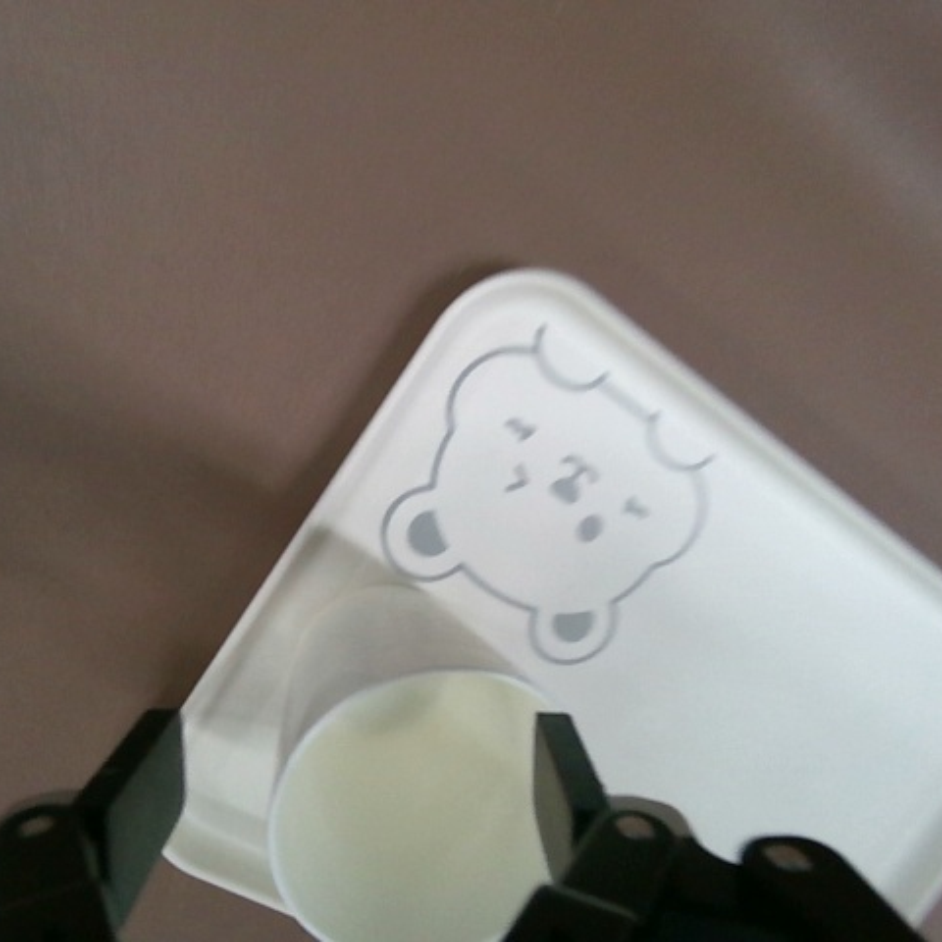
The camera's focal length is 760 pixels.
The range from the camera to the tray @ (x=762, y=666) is 0.280m.
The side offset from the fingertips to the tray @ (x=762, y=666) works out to 0.142m to the right.
